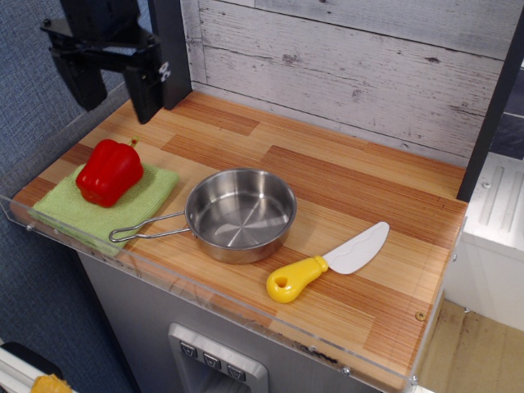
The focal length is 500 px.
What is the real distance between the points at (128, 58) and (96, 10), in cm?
4.0
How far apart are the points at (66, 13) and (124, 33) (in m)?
0.038
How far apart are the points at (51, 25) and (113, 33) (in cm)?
5.5
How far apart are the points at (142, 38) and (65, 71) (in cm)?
7.6
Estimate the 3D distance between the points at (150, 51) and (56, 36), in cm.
8.8
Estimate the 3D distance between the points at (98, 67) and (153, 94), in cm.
4.3
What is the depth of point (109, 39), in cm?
33.9
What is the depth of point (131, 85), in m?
0.350
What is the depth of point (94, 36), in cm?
33.7
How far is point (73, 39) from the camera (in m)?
0.349
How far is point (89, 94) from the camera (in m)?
0.394
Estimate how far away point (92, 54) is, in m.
0.365
